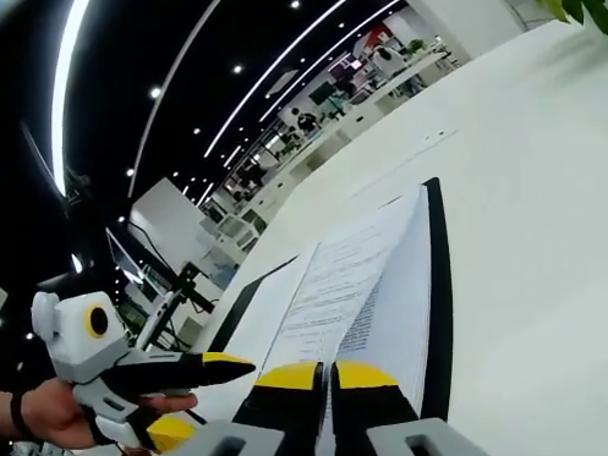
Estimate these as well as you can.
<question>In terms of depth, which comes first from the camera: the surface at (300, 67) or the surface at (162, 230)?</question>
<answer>surface at (162, 230)</answer>
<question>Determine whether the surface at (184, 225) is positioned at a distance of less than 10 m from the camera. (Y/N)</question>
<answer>Y</answer>
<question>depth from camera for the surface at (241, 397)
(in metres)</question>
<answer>0.23</answer>
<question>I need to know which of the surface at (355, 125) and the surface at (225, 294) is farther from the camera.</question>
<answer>surface at (355, 125)</answer>
